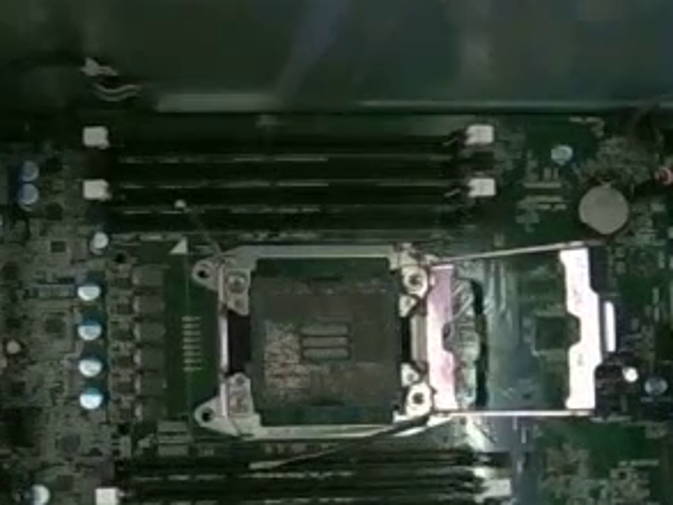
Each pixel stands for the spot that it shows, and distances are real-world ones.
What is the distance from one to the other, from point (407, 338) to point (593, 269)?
2.84 inches

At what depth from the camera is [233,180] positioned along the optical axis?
364 millimetres

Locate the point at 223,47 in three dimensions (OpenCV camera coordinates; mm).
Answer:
(-37, -66, 301)

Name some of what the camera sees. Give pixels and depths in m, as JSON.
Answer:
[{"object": "motherboard", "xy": [21, 398], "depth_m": 0.334}]

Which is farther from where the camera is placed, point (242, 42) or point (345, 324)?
point (345, 324)

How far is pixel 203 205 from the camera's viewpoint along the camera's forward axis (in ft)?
1.18

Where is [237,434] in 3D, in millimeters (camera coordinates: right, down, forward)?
(-38, 71, 348)

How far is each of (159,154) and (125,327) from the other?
0.07 meters

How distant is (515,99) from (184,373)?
6.67 inches

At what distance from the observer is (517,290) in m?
0.38

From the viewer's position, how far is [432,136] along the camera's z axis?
38.2 cm

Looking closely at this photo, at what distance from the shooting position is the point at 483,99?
0.38 metres

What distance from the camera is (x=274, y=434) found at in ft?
1.15

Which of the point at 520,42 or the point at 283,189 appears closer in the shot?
the point at 520,42

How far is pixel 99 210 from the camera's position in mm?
338

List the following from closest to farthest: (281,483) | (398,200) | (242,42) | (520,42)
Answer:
(242,42) < (520,42) < (281,483) < (398,200)

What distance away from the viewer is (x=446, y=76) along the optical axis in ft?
1.15

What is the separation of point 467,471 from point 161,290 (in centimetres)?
14.0
